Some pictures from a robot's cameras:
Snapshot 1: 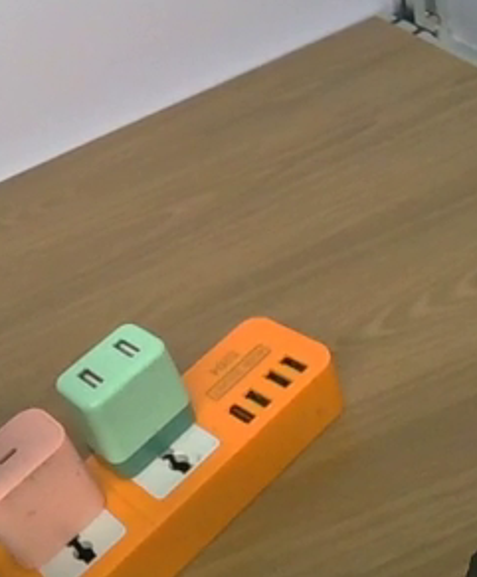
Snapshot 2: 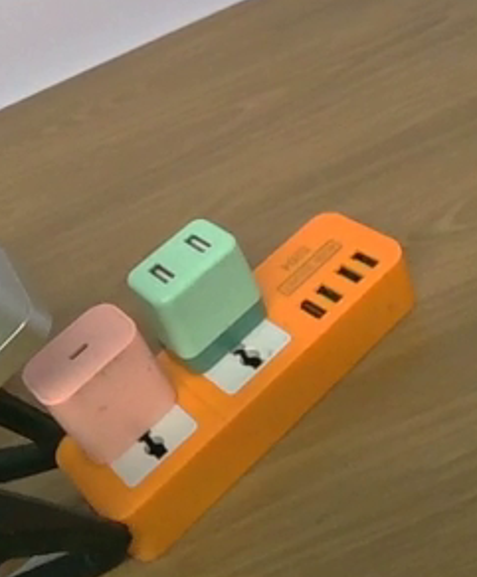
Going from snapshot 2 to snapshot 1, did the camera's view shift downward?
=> No.
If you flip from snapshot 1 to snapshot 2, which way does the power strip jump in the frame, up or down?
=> Up.
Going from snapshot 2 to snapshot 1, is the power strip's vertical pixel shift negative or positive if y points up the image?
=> Negative.
